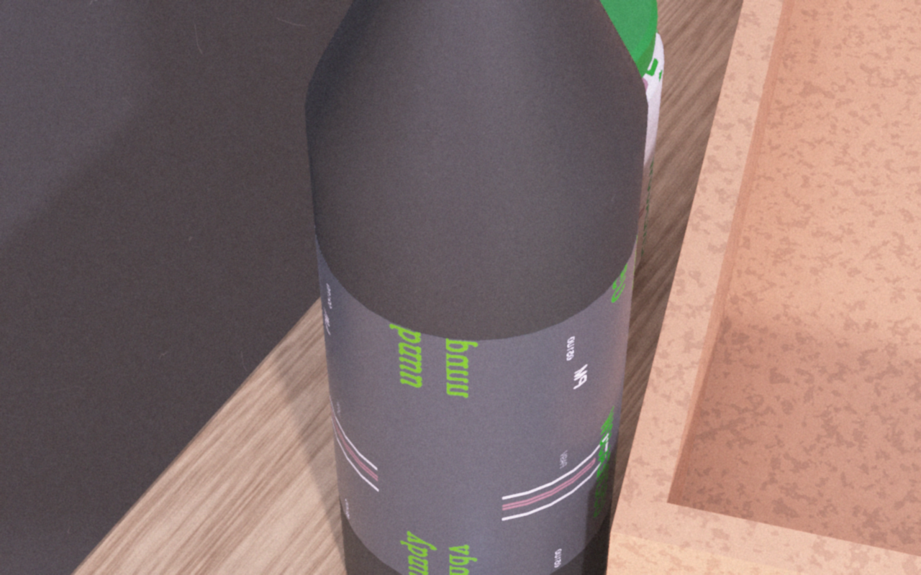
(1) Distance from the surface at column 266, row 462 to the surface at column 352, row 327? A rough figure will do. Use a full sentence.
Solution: The segment joining the surface at column 352, row 327 and the surface at column 266, row 462 has a length of 152 mm.
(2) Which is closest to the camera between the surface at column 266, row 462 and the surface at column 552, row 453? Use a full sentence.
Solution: Of the surface at column 266, row 462 and the surface at column 552, row 453, the shallower in depth is the surface at column 552, row 453.
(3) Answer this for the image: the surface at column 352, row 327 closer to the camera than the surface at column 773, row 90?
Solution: yes
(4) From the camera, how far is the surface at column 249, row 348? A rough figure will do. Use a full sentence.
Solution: The surface at column 249, row 348 sits 1098 mm from the camera.
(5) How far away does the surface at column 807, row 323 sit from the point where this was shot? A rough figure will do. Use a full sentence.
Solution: Looking through the camera, the surface at column 807, row 323 is about 658 mm away.
